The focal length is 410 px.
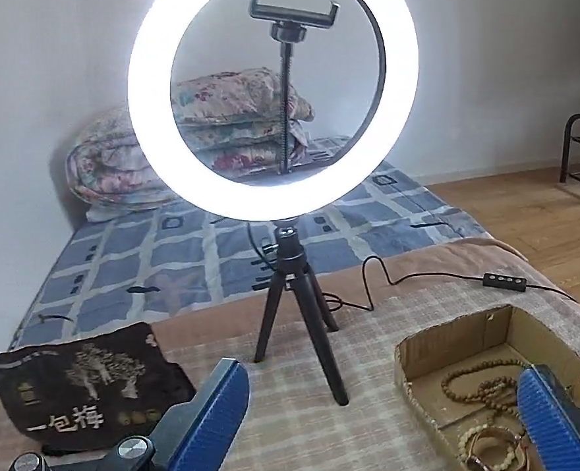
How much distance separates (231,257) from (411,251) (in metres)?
0.356

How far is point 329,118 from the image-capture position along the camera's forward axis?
5.480ft

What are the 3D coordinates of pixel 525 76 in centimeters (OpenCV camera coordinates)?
(114.4, -83.7, 169.4)

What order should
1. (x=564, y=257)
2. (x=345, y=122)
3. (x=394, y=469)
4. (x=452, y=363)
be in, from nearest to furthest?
(x=394, y=469) < (x=452, y=363) < (x=564, y=257) < (x=345, y=122)

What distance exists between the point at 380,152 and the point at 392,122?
0.103 feet

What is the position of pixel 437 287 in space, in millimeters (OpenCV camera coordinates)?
(224, 79, 588)

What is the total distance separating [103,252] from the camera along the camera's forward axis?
957 mm

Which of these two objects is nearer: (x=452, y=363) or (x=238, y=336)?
(x=452, y=363)

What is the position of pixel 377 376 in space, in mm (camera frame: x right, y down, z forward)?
(100, 167, 454)

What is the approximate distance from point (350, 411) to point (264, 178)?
0.263 metres

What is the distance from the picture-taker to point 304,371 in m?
0.483

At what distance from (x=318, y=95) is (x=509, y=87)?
3.182 ft

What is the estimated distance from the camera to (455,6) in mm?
1513

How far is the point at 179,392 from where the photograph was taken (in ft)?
1.330

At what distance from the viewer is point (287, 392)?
45.6cm

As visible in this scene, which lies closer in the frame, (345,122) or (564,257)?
(564,257)

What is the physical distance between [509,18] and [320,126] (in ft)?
3.552

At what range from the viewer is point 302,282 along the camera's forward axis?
16.75 inches

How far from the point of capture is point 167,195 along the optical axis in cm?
116.2

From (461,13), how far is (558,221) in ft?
3.396

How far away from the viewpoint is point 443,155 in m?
1.823

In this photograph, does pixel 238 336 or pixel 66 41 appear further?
pixel 66 41

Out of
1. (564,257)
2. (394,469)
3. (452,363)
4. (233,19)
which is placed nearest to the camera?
(394,469)
